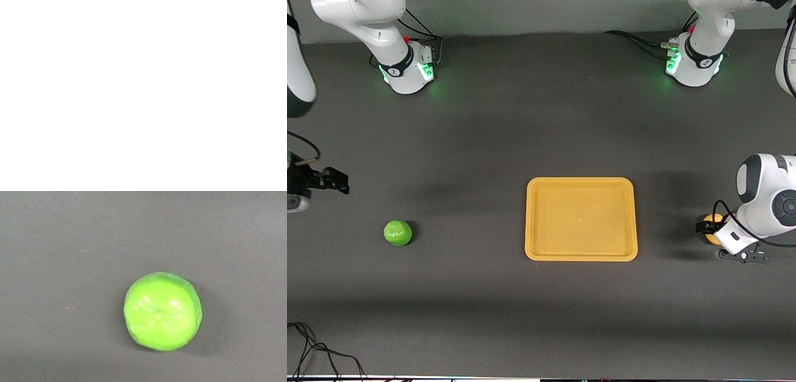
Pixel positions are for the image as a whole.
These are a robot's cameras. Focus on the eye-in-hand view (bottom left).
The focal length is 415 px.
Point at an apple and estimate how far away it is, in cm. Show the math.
Location: (162, 311)
Edge pixels: (123, 312), (202, 312)
Span in the image = 202 - 123 = 79 px
Physical span ≈ 7.3 cm
Depth = focal length * physical span / span in the image = 415 * 7.3 / 79 = 38.3 cm
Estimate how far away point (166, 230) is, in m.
0.426
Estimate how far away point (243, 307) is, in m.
0.439
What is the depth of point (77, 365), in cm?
44.9
